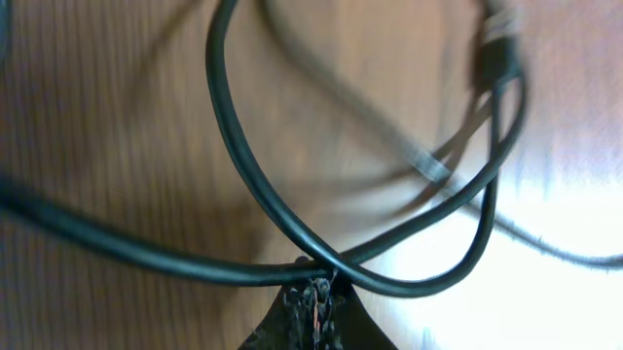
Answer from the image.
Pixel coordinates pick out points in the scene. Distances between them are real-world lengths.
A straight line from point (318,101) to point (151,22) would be 0.08 meters long.
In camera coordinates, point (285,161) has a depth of 0.14 meters.
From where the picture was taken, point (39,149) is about 0.13 meters away.
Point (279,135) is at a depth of 0.14 meters.
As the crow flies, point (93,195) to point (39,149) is 0.03 meters.
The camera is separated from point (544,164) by 0.15 meters.
